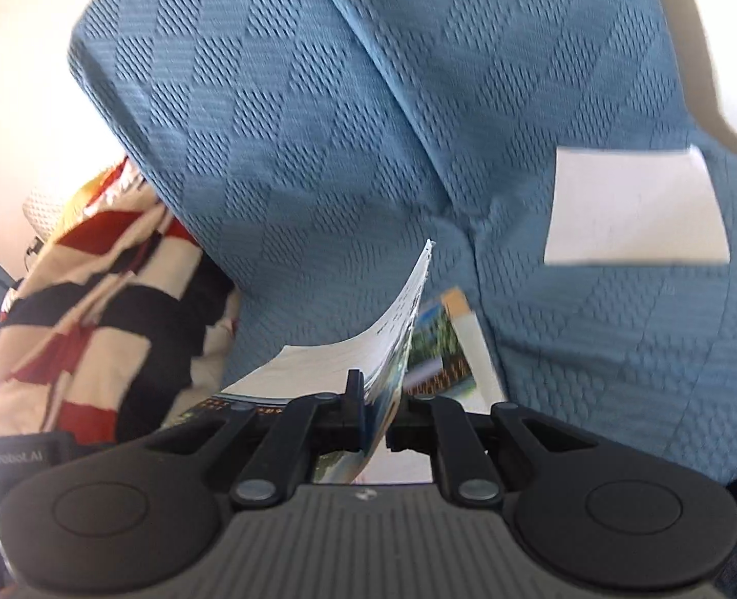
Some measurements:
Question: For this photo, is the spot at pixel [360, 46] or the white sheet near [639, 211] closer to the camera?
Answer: The white sheet near [639, 211] is nearer the lens.

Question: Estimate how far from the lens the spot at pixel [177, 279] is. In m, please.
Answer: It's about 0.520 meters away.

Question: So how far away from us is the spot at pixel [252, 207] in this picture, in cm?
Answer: Close to 46.6 centimeters.

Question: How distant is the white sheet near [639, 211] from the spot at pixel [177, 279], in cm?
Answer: Around 58.8 centimeters.

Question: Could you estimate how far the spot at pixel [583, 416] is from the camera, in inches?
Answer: I'd say 8.0 inches.

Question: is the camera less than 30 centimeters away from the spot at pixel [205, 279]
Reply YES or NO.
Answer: NO.

